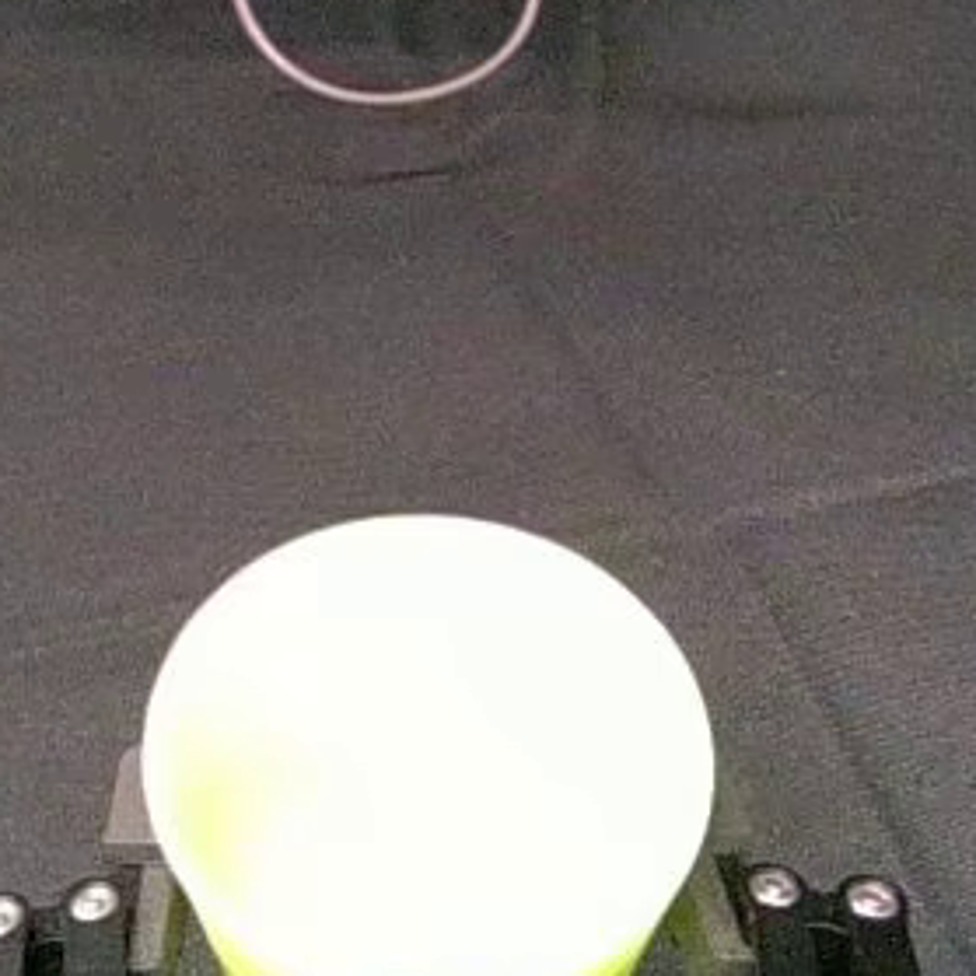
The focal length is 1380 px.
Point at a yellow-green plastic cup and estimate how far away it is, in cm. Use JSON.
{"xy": [432, 750], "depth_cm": 17.8}
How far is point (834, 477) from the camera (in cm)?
29.8
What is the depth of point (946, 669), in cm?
25.8
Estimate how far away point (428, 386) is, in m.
0.32
